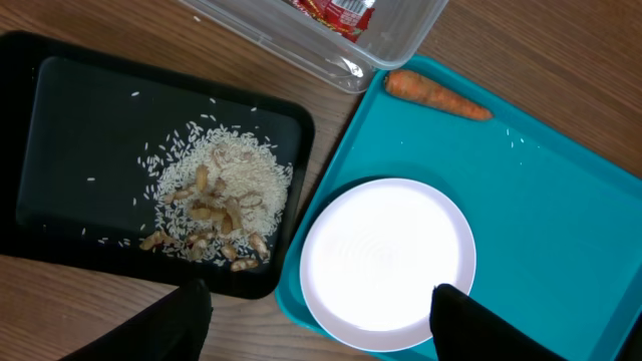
Are my finger tips less than 62 centimetres off from the carrot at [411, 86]? -> yes
Are my finger tips less than 80 centimetres off from the black tray at [72, 109]? -> yes
Are my finger tips less than 20 centimetres off from the teal tray at [549, 202]? -> no
Are my finger tips less than 40 centimetres off from the pale plate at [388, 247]? -> yes
